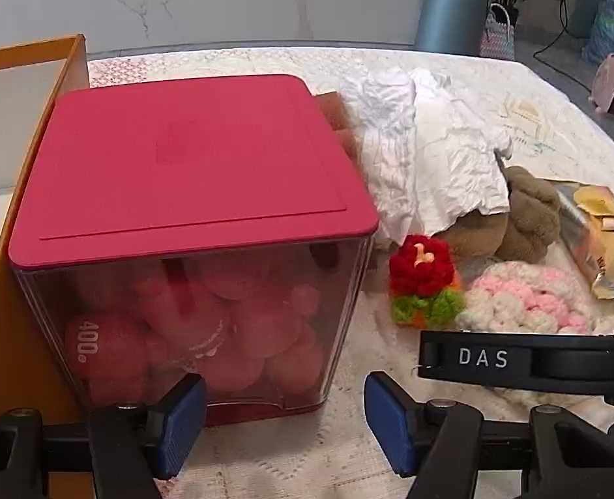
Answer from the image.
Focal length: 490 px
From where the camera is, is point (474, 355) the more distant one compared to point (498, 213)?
no
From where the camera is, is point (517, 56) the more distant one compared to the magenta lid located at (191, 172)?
yes
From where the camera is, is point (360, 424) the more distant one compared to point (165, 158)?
yes
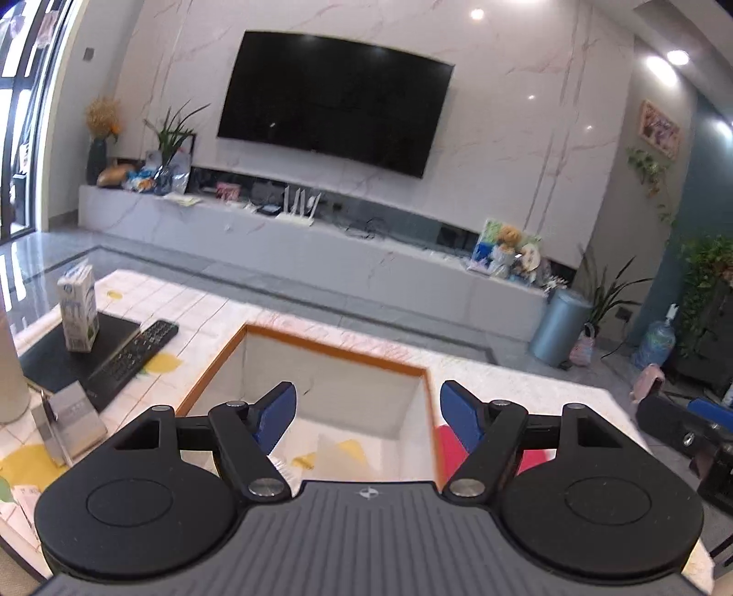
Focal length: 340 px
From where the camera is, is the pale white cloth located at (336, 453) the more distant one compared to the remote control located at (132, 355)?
no
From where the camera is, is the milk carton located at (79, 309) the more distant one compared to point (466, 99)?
no
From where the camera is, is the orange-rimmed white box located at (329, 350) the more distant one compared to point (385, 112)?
no
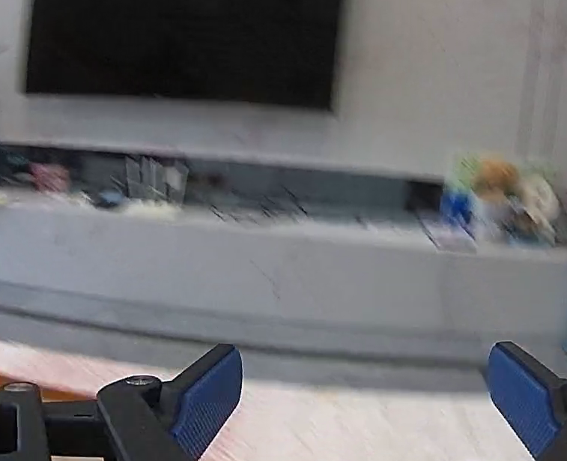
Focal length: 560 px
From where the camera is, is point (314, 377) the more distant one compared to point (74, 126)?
no
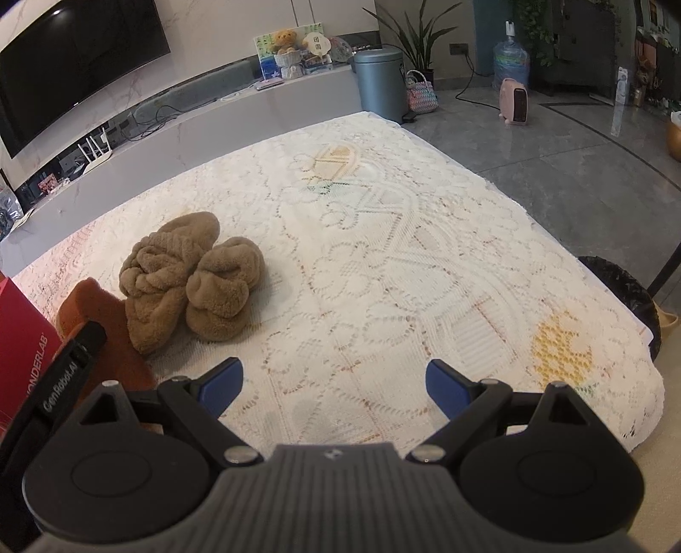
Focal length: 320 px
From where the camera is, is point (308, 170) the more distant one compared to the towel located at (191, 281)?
yes
